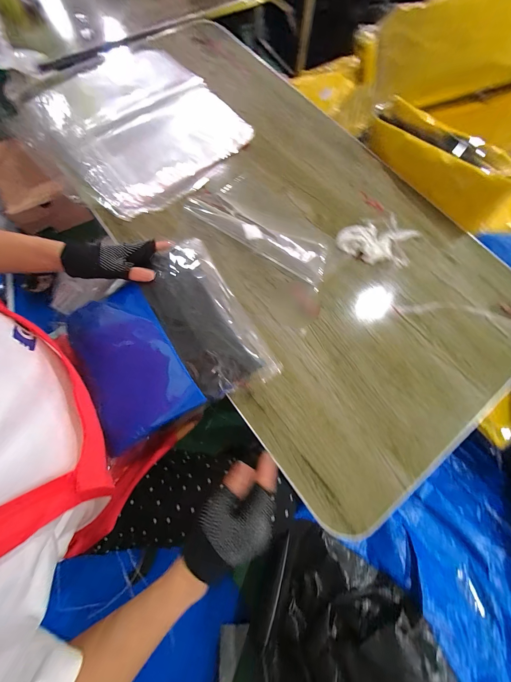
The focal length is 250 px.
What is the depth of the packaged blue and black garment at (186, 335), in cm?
38.2
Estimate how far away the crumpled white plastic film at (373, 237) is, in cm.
51.0
